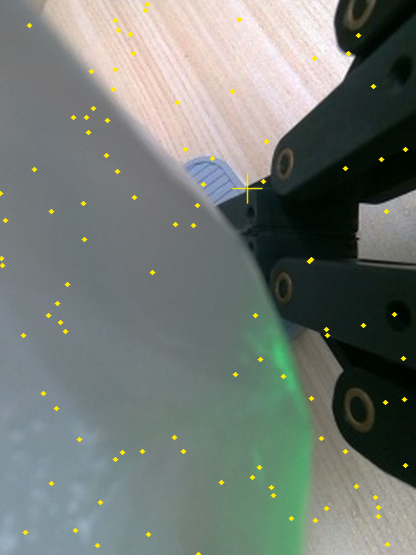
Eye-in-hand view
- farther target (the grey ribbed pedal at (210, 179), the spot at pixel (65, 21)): spot at pixel (65, 21)
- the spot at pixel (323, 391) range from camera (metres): 0.097
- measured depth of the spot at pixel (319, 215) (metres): 0.082
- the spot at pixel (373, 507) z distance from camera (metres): 0.098
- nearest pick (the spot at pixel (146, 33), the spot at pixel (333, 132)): spot at pixel (333, 132)
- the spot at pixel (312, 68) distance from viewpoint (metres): 0.125
